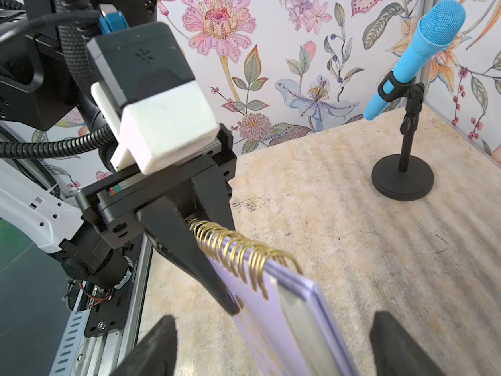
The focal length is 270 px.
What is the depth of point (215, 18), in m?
0.567
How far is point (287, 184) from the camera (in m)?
0.619
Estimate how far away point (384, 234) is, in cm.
47.7
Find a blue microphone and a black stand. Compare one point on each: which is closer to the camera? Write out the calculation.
Blue microphone: at (439, 25), depth ≈ 33.9 cm
Black stand: at (402, 175), depth ≈ 54.0 cm
Comparison: 33.9 < 54.0
Closer to the camera: blue microphone
